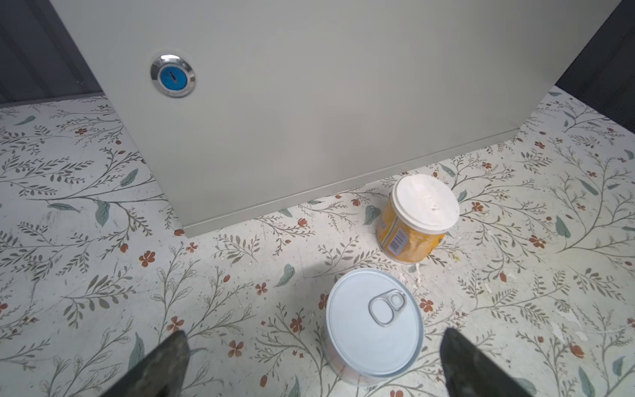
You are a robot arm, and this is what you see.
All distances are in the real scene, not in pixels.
Kindly provide the distance between the point at column 176, row 309 and the point at column 15, row 251. Use a full sentence.

A string stretched from the point at column 176, row 309 to the point at column 15, row 251 would measure 7.6 inches.

How far away from the viewer does the point at column 256, row 109 sit? Use a full sentence.

From where the picture was taken, the point at column 256, row 109 is about 8.3 inches away.

Quick one: depth of the point at column 176, row 309? Use a full sentence.

The distance between the lens and the point at column 176, row 309 is 9.7 inches.

